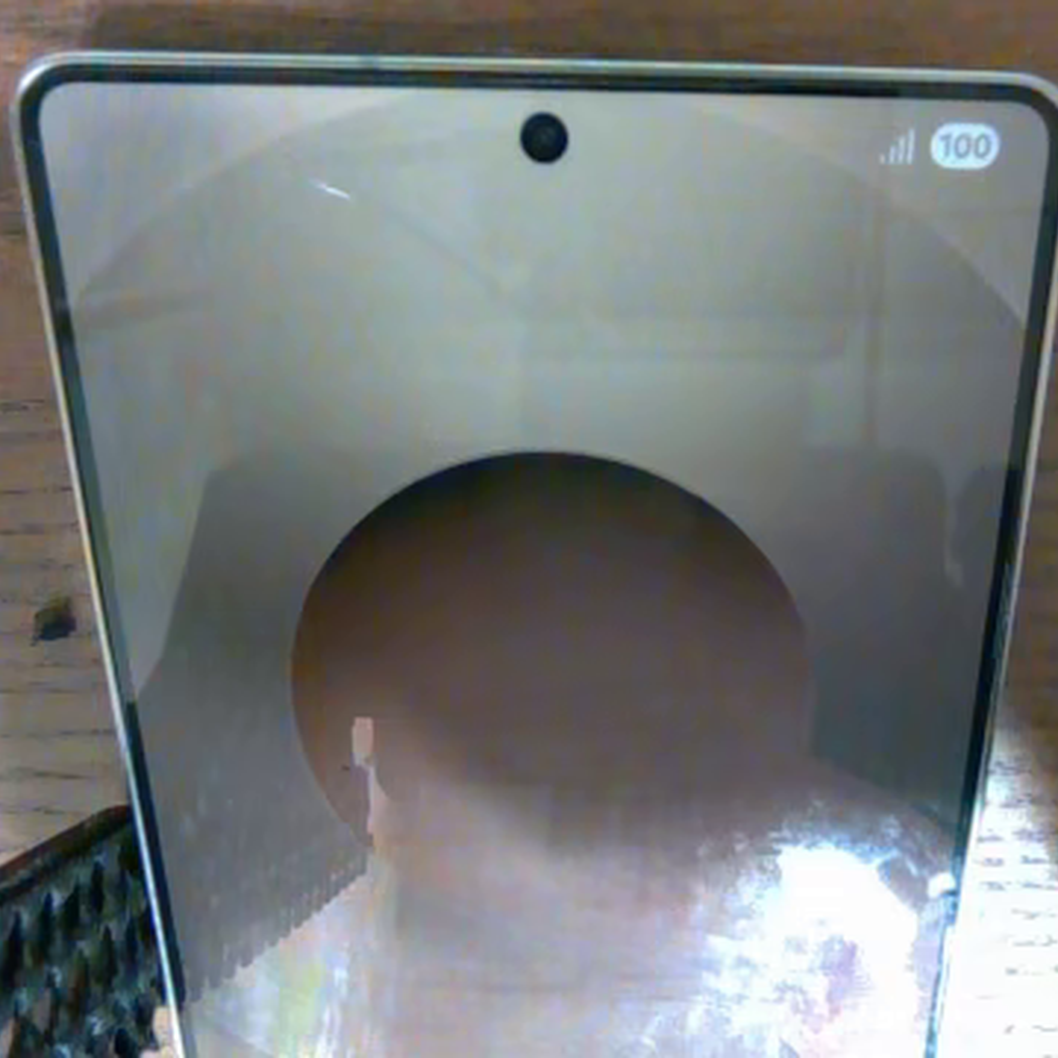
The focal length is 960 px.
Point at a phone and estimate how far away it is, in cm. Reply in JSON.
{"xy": [548, 342], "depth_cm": 7.8}
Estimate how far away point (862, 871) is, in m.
0.10
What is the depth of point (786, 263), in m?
0.08
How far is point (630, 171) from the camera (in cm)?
7.4
